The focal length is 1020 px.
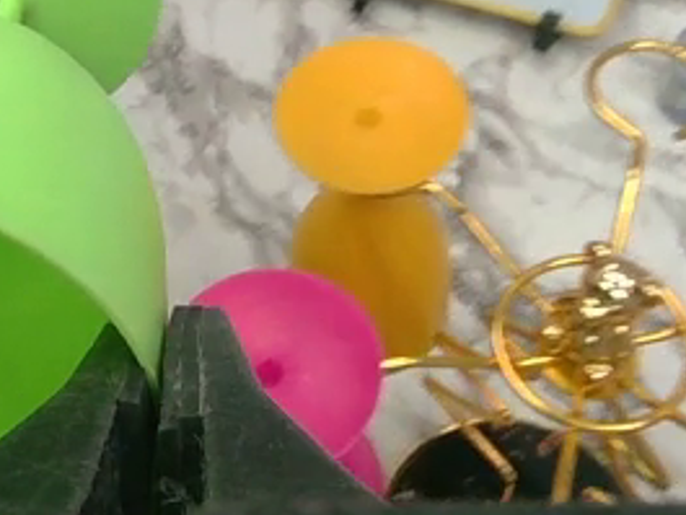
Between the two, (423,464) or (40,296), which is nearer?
(40,296)

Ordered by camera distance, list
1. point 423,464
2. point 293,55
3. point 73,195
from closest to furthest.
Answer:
point 73,195, point 423,464, point 293,55

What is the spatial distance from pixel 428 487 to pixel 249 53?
1.236 ft

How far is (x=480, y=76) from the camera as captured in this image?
79.1cm

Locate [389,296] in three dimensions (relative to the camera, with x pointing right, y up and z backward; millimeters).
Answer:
(20, -17, -463)

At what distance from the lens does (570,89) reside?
783mm

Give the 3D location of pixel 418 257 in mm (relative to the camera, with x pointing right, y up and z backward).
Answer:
(32, 1, -460)

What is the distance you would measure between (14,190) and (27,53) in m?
0.040

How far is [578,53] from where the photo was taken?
80.1 centimetres

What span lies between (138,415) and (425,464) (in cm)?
53.3

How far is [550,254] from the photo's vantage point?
2.337 feet

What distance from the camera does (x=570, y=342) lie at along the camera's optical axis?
13.96 inches

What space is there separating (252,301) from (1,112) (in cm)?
22.9

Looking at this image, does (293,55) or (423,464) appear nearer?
(423,464)

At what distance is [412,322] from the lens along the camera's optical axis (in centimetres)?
48.0

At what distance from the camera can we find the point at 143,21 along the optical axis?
25.6 centimetres

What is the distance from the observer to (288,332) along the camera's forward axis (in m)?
0.348

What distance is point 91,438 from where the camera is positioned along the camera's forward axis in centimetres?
9.2

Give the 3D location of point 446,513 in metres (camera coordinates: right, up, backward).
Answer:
(0.003, -0.009, -0.036)

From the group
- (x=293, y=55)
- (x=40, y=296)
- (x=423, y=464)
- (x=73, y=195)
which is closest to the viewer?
(x=73, y=195)

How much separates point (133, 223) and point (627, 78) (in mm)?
706

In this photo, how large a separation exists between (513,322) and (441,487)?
267mm
